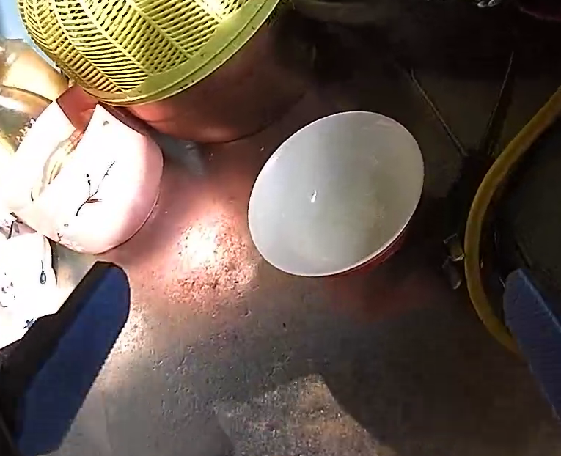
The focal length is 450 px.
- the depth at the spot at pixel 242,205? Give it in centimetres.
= 35.9
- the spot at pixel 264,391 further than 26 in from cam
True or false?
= false
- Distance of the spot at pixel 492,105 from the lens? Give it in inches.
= 10.5
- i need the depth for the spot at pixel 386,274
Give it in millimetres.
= 267
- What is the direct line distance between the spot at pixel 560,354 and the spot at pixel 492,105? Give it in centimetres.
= 23.1
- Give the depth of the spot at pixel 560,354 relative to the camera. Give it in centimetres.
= 7.9
